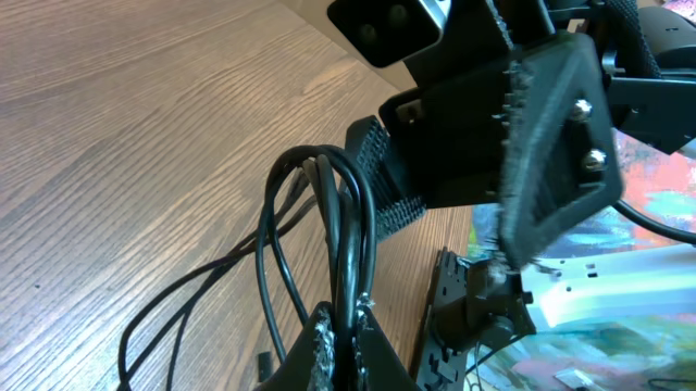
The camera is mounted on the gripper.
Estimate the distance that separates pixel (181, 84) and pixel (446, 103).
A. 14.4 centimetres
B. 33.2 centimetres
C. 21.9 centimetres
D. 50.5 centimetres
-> D.
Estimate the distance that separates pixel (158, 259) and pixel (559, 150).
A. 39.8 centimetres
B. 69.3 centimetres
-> A.
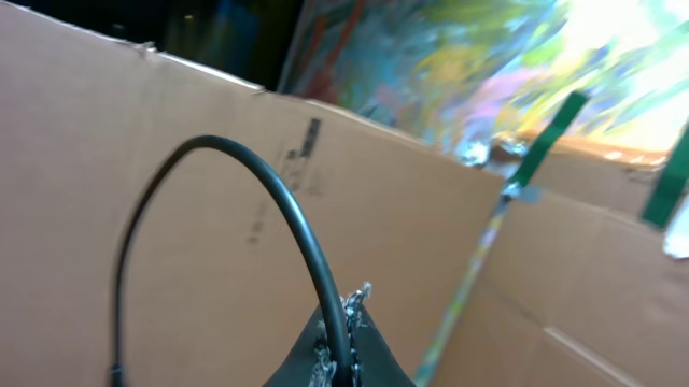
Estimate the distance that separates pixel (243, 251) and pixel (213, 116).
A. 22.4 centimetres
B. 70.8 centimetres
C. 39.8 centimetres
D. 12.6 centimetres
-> A.
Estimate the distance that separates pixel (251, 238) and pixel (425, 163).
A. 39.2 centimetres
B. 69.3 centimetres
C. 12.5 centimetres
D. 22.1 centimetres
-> A.
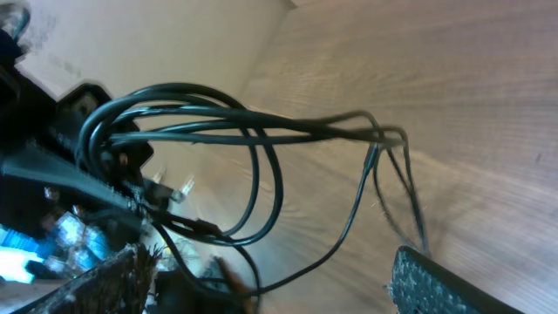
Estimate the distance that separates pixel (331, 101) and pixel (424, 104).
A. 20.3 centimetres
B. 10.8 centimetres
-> A.
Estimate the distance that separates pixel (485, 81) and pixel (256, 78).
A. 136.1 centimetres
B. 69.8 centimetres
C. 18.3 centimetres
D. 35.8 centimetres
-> B.
